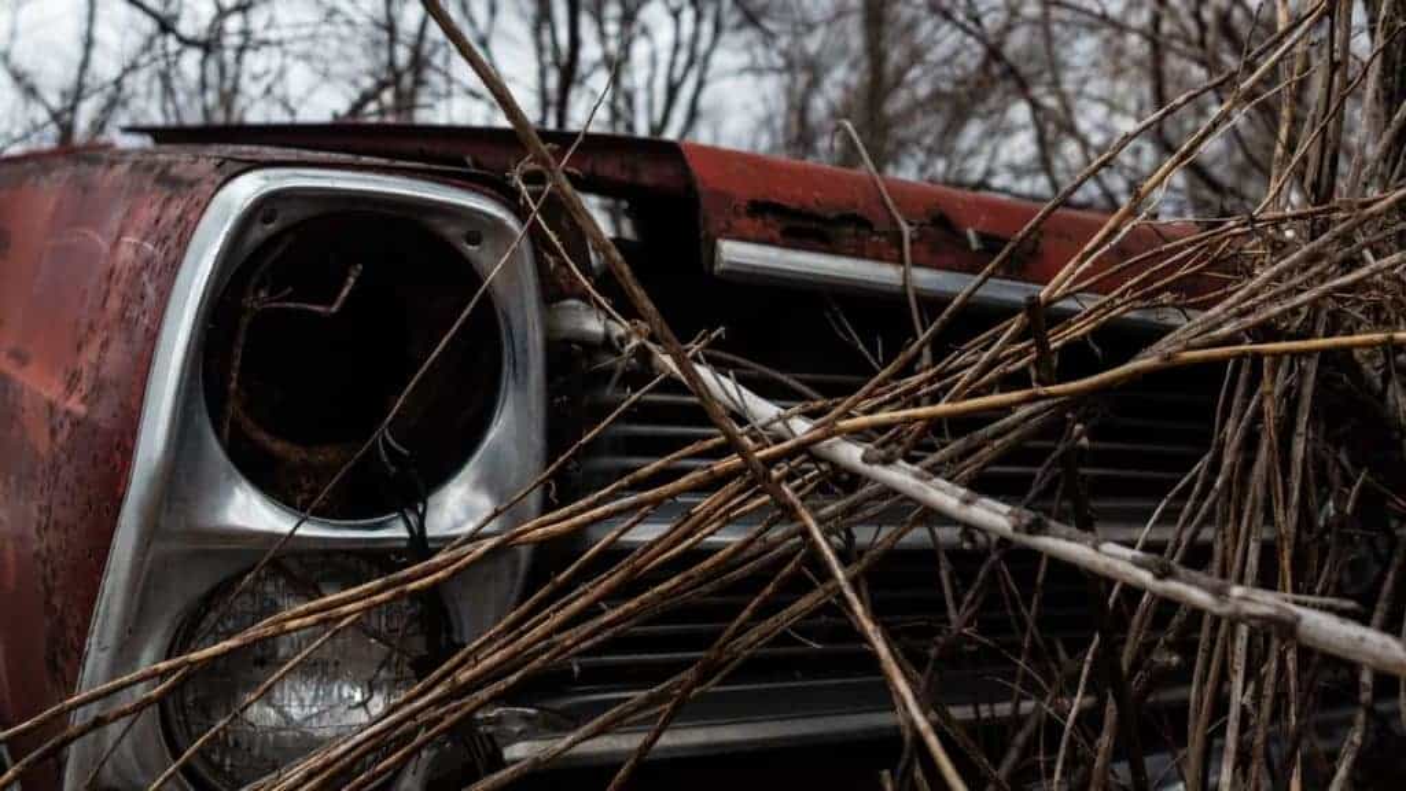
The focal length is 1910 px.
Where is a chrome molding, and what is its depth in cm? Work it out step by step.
Pixel: (234, 514)
Edges: (65, 784), (486, 198)
Apparent size = √((486 − 65)² + (784 − 198)²) = 722 px
Real size ≈ 36.6 cm
Distance from the camera = focal length × real size ÷ apparent size = 1910 × 36.6 ÷ 722 = 96.8 cm
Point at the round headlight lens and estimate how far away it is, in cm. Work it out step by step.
Pixel: (298, 692)
Edges: (175, 746), (413, 600)
Apparent size = √((413 − 175)² + (746 − 600)²) = 279 px
Real size ≈ 14.5 cm
Distance from the camera = focal length × real size ÷ apparent size = 1910 × 14.5 ÷ 279 = 99.3 cm
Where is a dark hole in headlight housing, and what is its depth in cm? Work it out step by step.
Pixel: (349, 360)
Edges: (250, 478), (453, 242)
Apparent size = √((453 − 250)² + (478 − 242)²) = 311 px
Real size ≈ 17.1 cm
Distance from the camera = focal length × real size ÷ apparent size = 1910 × 17.1 ÷ 311 = 105.0 cm
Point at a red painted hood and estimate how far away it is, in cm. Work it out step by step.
Pixel: (759, 201)
Edges: (153, 132), (1207, 284)
Apparent size = √((1207 − 153)² + (284 − 132)²) = 1065 px
Real size ≈ 63.8 cm
Distance from the camera = focal length × real size ÷ apparent size = 1910 × 63.8 ÷ 1065 = 114.4 cm
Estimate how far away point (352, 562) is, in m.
1.009
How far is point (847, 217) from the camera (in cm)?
115.2
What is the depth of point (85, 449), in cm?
97.9
